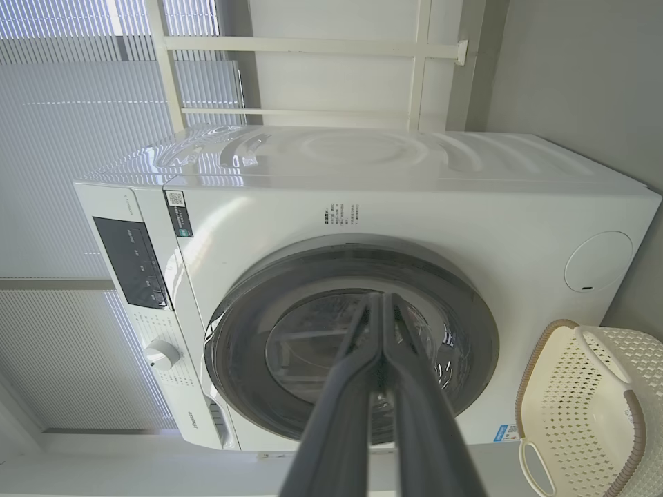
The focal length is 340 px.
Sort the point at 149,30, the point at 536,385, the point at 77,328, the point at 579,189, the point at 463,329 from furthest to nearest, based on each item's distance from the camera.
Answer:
the point at 77,328 → the point at 149,30 → the point at 536,385 → the point at 463,329 → the point at 579,189

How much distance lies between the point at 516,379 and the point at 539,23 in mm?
789

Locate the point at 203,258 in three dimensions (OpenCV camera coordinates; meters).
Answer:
(-0.173, 0.013, 0.484)

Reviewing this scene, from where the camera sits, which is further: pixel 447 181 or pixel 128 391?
pixel 128 391

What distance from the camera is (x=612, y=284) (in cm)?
47.4

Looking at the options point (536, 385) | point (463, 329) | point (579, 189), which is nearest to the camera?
point (579, 189)

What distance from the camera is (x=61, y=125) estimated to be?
1.18 meters

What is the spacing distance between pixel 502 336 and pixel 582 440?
232 mm

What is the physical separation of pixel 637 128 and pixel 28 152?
1.68m

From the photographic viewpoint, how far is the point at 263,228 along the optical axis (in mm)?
450

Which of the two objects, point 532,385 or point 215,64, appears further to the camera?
point 215,64

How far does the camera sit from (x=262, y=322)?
0.51 meters

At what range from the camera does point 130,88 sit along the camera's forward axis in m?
1.12

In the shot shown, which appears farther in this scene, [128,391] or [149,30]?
[128,391]

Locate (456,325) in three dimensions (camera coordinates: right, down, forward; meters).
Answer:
(0.183, 0.114, 0.487)

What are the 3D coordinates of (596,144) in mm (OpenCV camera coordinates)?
(473, -187, 553)

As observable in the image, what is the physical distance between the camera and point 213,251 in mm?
475

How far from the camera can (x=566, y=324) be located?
44.9cm

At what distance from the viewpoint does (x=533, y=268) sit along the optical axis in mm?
465

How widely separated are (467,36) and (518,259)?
0.83 metres

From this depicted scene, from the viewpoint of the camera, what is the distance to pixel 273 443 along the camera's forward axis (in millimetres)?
676

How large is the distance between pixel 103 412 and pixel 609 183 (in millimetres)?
2210

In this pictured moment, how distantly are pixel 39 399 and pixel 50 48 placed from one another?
160.3 cm
